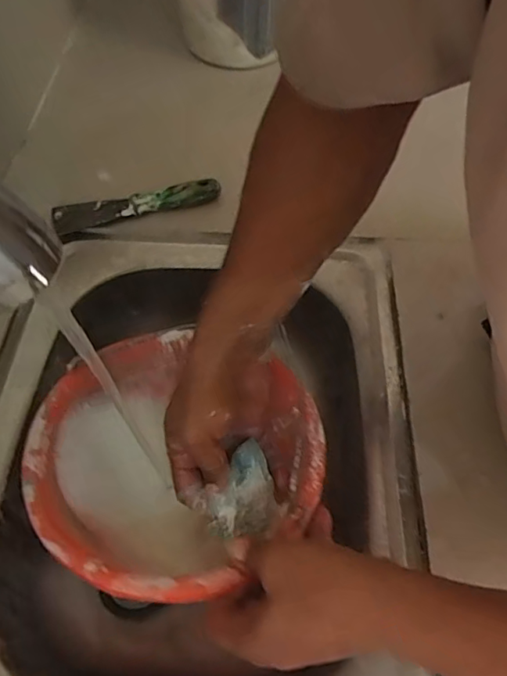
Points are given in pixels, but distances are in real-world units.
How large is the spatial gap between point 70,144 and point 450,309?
0.530 meters

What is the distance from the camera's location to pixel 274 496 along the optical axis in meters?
0.452

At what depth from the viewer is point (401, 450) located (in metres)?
0.468

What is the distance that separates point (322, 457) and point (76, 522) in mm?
213

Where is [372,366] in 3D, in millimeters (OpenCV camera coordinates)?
(119, 29, 529)

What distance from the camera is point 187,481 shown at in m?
0.440

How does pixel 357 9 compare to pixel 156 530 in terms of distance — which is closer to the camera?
pixel 357 9

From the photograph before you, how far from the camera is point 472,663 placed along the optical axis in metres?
0.258

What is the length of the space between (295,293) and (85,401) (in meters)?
0.227

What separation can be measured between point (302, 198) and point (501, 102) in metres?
0.177

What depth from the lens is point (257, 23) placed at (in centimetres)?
76.5

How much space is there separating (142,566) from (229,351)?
22.1 centimetres

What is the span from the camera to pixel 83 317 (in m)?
0.611

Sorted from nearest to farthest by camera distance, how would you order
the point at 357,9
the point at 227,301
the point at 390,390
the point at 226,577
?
the point at 357,9 < the point at 226,577 < the point at 227,301 < the point at 390,390

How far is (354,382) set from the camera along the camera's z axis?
555 mm

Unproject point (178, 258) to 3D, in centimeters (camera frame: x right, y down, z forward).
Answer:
(-8.7, -9.2, 61.1)

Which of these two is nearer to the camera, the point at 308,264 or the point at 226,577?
the point at 226,577

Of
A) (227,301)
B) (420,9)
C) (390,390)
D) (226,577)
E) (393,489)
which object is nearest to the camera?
(420,9)

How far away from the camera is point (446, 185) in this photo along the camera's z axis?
2.008 ft

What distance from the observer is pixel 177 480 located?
441mm

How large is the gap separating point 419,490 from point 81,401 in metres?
0.313

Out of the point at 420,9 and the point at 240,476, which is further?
the point at 240,476

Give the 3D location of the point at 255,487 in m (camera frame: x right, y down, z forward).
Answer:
(0.002, 0.123, 0.433)
